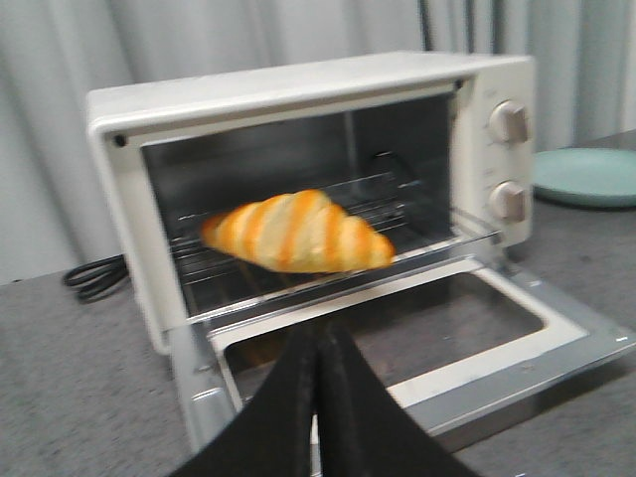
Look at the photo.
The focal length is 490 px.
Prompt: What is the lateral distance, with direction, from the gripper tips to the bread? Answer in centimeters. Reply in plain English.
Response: For the fingers to line up with the bread, the hand should shift 1 centimeter to the left.

